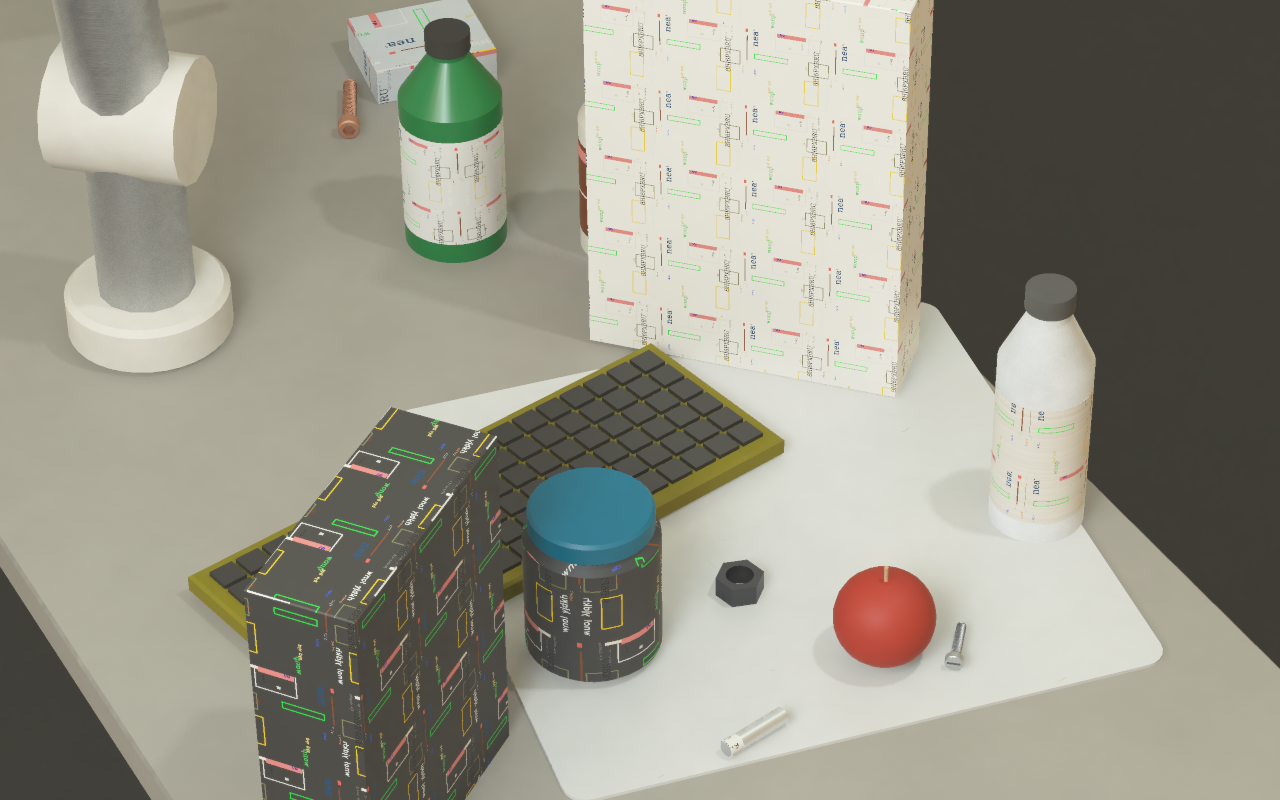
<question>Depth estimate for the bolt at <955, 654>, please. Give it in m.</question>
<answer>2.30 metres</answer>
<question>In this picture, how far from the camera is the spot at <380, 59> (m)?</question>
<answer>2.77 metres</answer>
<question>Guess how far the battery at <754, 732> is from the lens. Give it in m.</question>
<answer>2.25 metres</answer>
